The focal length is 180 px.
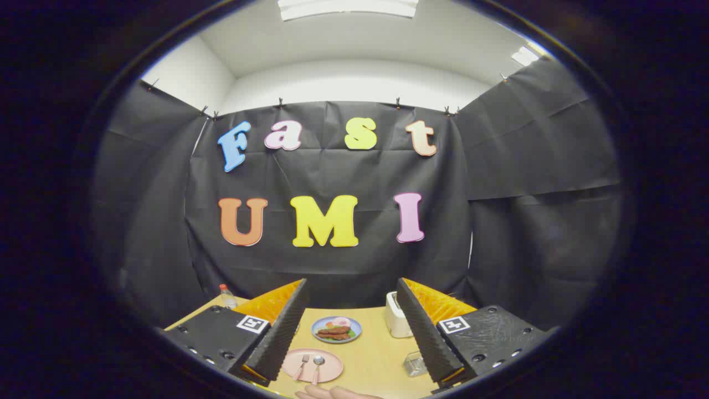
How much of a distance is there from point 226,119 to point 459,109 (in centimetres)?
180.4

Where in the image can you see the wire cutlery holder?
(414, 364)

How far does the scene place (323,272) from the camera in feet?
2.899

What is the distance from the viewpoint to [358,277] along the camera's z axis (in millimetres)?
902

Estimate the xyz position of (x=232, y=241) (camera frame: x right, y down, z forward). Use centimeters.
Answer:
(-74.3, 25.9, 82.5)

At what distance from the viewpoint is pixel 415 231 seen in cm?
96.4

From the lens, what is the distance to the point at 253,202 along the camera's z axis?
879 millimetres

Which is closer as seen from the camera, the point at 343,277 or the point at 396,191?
the point at 343,277

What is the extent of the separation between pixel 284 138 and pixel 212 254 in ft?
3.132

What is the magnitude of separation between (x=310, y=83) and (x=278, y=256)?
1.406m

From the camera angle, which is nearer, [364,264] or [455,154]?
[364,264]

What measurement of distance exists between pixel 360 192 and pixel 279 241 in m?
0.542

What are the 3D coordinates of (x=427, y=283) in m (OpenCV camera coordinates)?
(0.428, 0.574, 0.951)

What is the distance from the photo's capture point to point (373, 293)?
2.945ft

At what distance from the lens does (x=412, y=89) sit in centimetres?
109.4

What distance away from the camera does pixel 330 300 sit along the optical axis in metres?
0.860

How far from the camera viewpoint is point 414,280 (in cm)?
94.8
